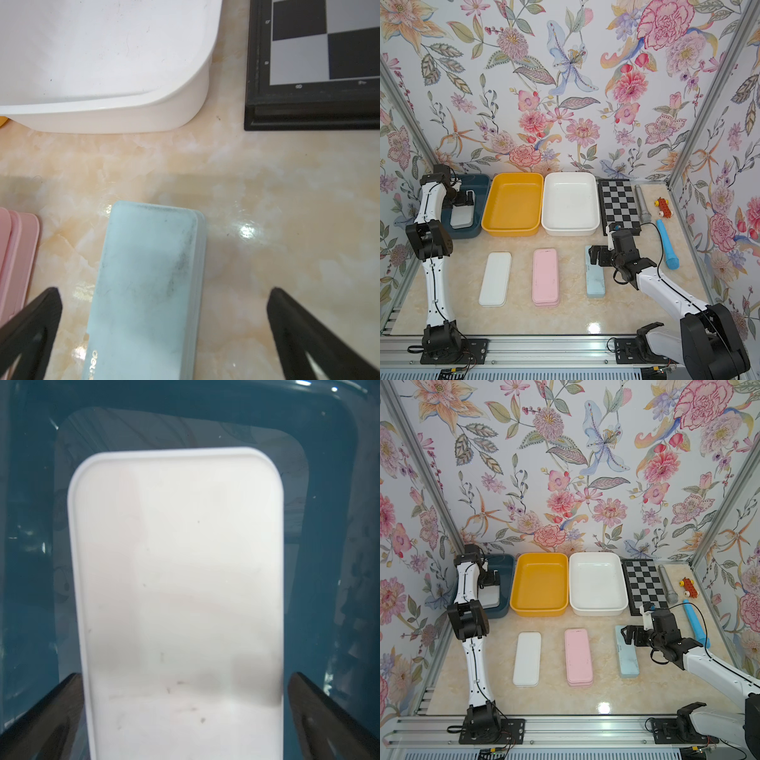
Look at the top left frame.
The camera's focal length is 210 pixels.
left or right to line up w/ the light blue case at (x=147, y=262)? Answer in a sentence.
Relative to the end effector, the light blue case at (x=147, y=262) falls on the left.

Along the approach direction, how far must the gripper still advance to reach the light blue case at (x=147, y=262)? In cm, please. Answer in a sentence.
The light blue case at (x=147, y=262) lies ahead of the gripper tips, along the gripper axis, by 3.6 centimeters.

